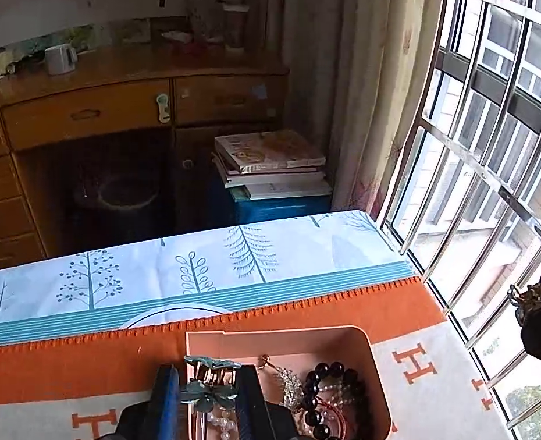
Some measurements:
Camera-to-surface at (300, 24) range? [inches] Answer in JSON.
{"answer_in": 37.6}
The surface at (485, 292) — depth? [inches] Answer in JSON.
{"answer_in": 63.6}
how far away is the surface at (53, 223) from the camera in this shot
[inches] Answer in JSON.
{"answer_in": 44.6}
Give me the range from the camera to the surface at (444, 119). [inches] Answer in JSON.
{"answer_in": 34.8}
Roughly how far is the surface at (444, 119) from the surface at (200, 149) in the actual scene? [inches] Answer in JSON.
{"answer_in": 28.3}
